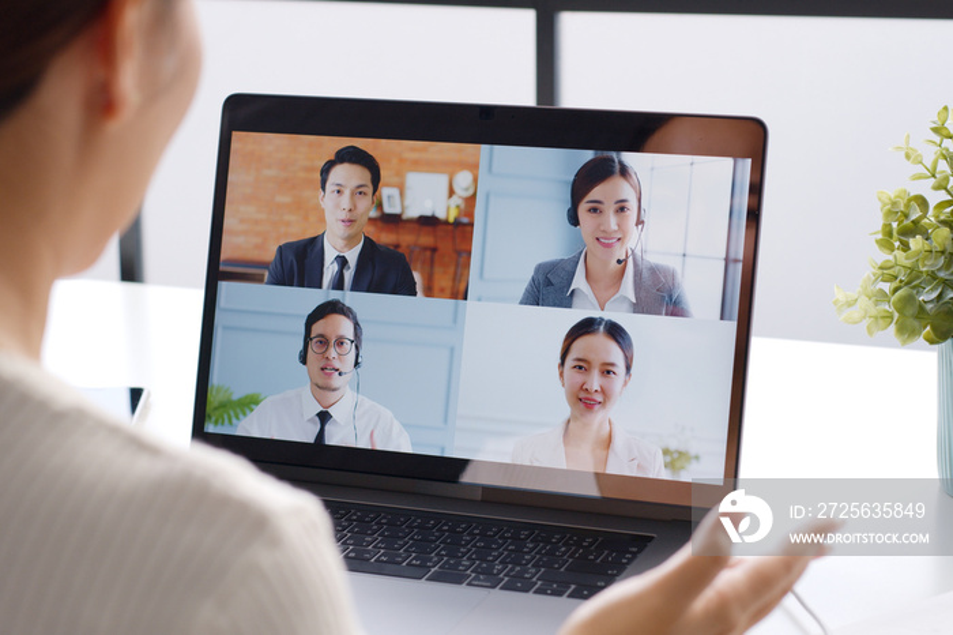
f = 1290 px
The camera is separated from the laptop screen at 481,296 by 0.856 m.
